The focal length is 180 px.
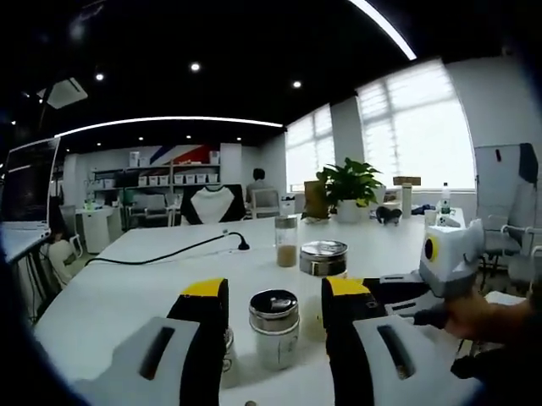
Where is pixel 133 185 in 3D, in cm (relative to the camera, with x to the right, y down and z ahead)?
(-288.0, -31.2, 271.0)

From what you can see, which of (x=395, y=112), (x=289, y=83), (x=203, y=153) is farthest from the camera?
(x=203, y=153)

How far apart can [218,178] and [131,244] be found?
4.600 meters

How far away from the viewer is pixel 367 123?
2.353m

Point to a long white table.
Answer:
(127, 284)

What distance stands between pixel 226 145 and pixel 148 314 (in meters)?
5.429

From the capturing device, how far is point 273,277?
0.364 meters

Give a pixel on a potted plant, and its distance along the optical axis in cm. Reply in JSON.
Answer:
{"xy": [349, 188], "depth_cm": 91.9}

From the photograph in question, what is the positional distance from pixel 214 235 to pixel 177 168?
4616 millimetres

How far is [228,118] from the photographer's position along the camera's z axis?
11.146 ft

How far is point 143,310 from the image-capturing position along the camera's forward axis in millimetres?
188

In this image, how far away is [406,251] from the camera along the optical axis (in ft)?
1.344

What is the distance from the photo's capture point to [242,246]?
21.45 inches

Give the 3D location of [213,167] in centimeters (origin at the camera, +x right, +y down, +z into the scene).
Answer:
(-184.0, -99.9, 491.4)

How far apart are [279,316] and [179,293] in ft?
0.833

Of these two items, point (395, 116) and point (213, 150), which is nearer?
point (395, 116)

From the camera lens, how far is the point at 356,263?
0.397m

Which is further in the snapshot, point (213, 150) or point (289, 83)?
point (213, 150)

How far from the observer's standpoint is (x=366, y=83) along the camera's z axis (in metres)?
2.148
